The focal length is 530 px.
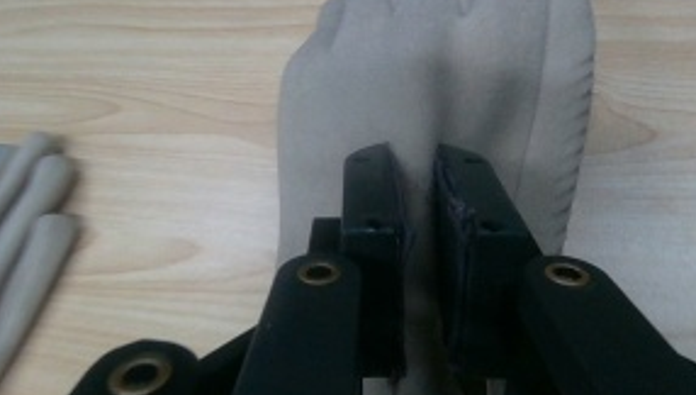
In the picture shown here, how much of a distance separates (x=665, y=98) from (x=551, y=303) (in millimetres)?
159

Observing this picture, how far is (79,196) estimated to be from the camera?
23.6 centimetres

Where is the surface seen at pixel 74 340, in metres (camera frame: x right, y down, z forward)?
(-0.104, 0.054, 0.206)

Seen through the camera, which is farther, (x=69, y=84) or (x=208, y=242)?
(x=69, y=84)

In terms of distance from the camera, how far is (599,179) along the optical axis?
18.0 centimetres

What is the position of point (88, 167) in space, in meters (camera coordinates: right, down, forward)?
(-0.118, -0.014, 0.242)

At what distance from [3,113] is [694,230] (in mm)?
311

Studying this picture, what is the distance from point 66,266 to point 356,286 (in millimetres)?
192

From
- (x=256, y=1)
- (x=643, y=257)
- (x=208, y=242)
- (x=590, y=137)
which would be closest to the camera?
(x=643, y=257)

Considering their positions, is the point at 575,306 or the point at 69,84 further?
the point at 69,84

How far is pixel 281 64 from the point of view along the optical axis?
9.45 inches

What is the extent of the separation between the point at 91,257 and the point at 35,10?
176 mm

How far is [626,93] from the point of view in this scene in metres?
0.19

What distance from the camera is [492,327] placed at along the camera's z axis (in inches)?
3.13

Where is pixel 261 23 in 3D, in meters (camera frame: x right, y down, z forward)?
(-0.042, -0.085, 0.254)

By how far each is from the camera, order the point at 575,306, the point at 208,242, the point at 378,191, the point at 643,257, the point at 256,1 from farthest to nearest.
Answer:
the point at 256,1, the point at 208,242, the point at 643,257, the point at 378,191, the point at 575,306

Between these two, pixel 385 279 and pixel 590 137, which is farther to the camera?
pixel 590 137

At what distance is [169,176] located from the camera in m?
0.23

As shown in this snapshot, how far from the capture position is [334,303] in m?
0.07

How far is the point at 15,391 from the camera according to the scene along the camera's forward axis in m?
0.20

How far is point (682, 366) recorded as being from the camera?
5.4cm

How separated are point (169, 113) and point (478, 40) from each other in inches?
6.65
